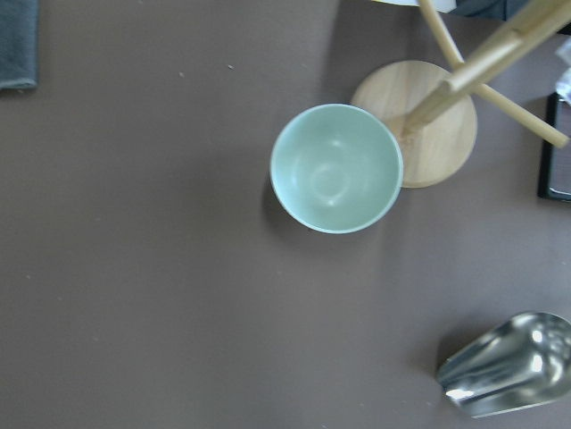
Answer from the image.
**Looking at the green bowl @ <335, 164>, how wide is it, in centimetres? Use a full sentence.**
The breadth of the green bowl @ <335, 164> is about 13.4 centimetres.

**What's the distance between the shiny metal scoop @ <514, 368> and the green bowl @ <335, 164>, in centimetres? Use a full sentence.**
The shiny metal scoop @ <514, 368> and the green bowl @ <335, 164> sit about 29.0 centimetres from each other.

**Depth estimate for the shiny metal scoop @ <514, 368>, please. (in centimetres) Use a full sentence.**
The shiny metal scoop @ <514, 368> lies at roughly 43.9 centimetres from the camera.

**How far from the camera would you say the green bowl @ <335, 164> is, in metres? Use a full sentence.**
Measured from the camera, the green bowl @ <335, 164> is 0.464 metres away.

